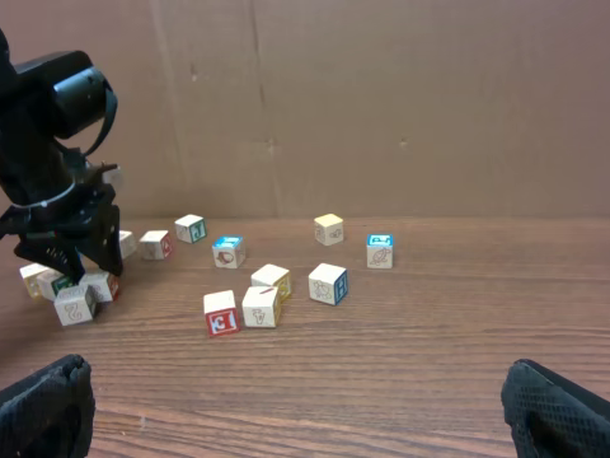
how far is it the spot at (165, 364) to the spot at (479, 377)
Measure in cm.

27.0

Nearer to camera: the spot at (479, 377), or the spot at (459, 37)?

spot at (479, 377)

Depth comparison between the spot at (276, 367) and the spot at (108, 140): which is farther?

spot at (108, 140)

Tell me how far into the scene the spot at (447, 383) sits, measured from the camera. Measure in cm.

32.6

Please report the distance between the lens and the spot at (165, 364). Measure in cm.

37.3

